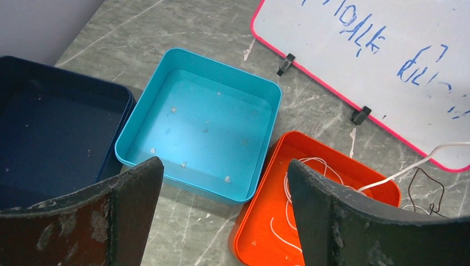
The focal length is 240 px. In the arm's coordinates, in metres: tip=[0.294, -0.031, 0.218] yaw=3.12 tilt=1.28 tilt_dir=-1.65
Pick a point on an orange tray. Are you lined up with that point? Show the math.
Orange tray: pixel (266, 222)
Where the gripper would land if lowered straight down: (204, 201)
Gap right in the image ≈ 0.088 m
Gap up in the image ≈ -0.027 m
Image right, in the arm's axes = (cos(yaw), sin(yaw)) = (cos(3.12), sin(3.12)) = (-1.000, 0.022)
Image up, in the arm's axes = (-sin(yaw), cos(yaw)) = (-0.022, -1.000)
Move = gap right × image right + gap up × image up = 0.088 × (-1.000, 0.022) + (-0.027) × (-0.022, -1.000) = (-0.087, 0.029) m
New position = tip + move = (0.294, -0.031) + (-0.087, 0.029) = (0.207, -0.002) m
Distance to move = √((-0.087)² + 0.029²) = 0.092 m
Lined up (within 0.02 m)? 0.092 ≥ 0.02, so no
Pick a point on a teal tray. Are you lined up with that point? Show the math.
Teal tray: pixel (200, 122)
Where the gripper would land if lowered straight down: (204, 201)
Gap right in the image ≈ -0.014 m
Gap up in the image ≈ 0.120 m
Image right, in the arm's axes = (cos(yaw), sin(yaw)) = (cos(3.12), sin(3.12)) = (-1.000, 0.022)
Image up, in the arm's axes = (-sin(yaw), cos(yaw)) = (-0.022, -1.000)
Move = gap right × image right + gap up × image up = -0.014 × (-1.000, 0.022) + 0.120 × (-0.022, -1.000) = (0.011, -0.120) m
New position = tip + move = (0.294, -0.031) + (0.011, -0.120) = (0.305, -0.151) m
Distance to move = √(0.011² + (-0.120)²) = 0.121 m
Lined up (within 0.02 m)? 0.121 ≥ 0.02, so no
